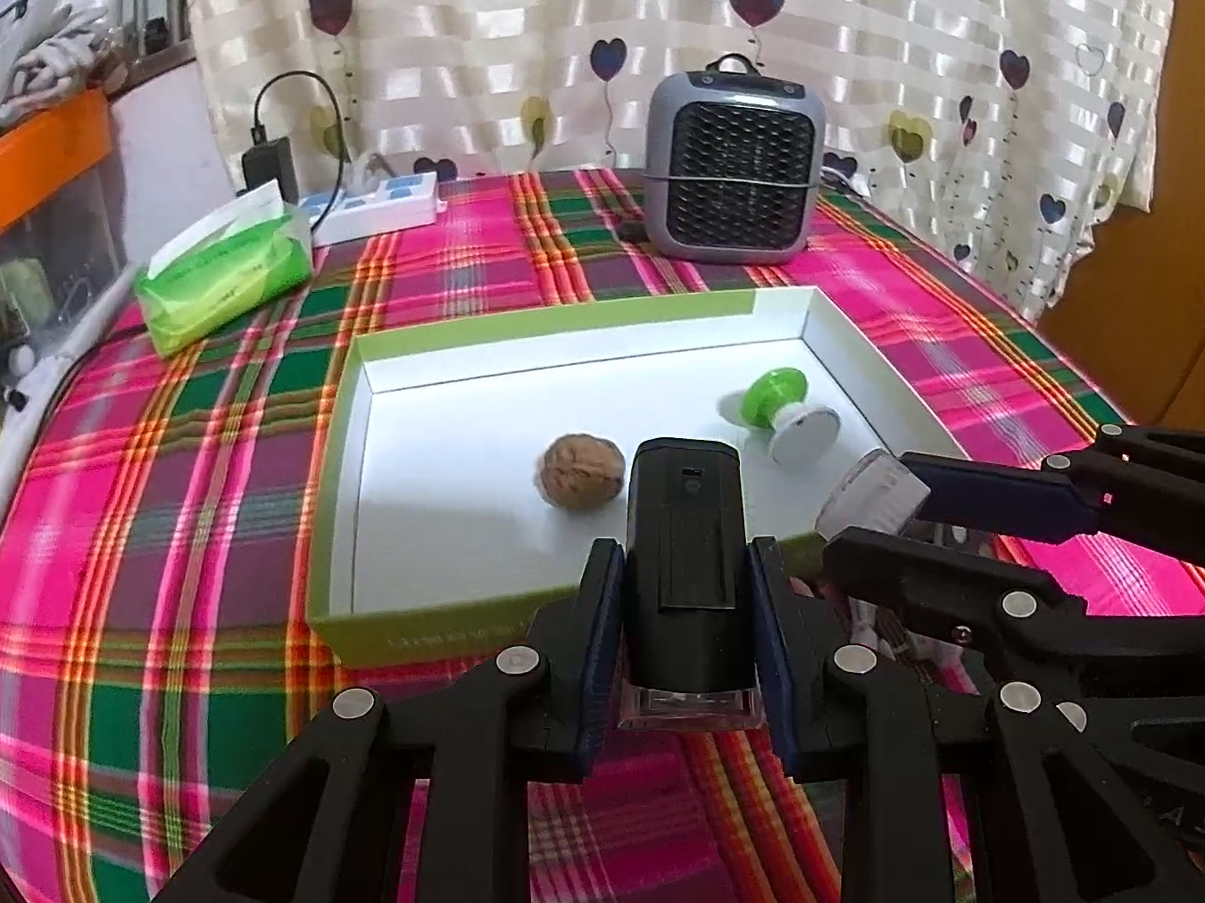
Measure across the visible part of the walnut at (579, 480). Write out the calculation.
Actual span ~ 2.9 cm
Edges: (577, 511), (583, 433)
Span in pixels = sqrt((583 - 577)**2 + (511 - 433)**2) = 78 px
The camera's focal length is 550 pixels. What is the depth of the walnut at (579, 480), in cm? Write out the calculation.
Depth = focal length * actual span / span in pixels = 550 * 2.9 / 78 = 20.4 cm
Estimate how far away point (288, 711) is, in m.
0.13
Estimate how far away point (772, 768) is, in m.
0.14
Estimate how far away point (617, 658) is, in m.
0.10
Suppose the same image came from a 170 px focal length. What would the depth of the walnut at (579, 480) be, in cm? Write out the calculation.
Depth = focal length * actual span / span in pixels = 170 * 2.9 / 78 = 6.3 cm
